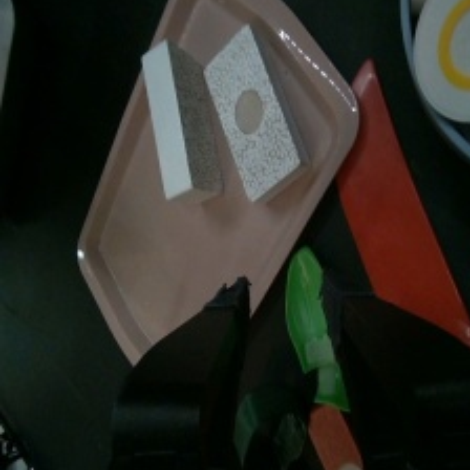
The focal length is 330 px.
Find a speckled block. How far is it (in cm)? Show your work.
Pixel: (179, 99)
Endpoints: (155, 126), (208, 117)
Apparent span = √((208 − 155)² + (126 − 117)²) = 54 px
Real span ≈ 3.7 cm
Distance from the camera = focal length × real span / apparent span = 330 × 3.7 / 54 = 22.6 cm
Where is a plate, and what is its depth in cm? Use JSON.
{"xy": [150, 263], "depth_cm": 26.8}
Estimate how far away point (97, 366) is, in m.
0.302
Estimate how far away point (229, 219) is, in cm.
23.3
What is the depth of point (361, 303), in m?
0.109
